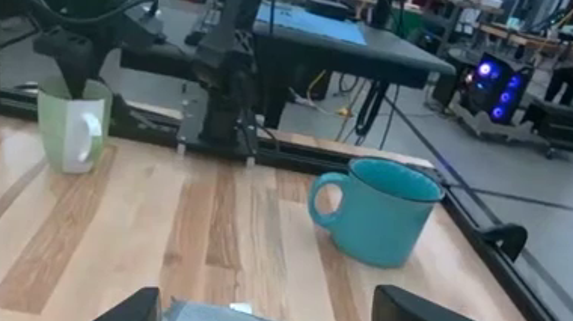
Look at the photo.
1. Checking: how far is the teal-blue mug from my camera right now?
about 54.7 cm
2. How wide does the teal-blue mug measure?
about 13.1 cm
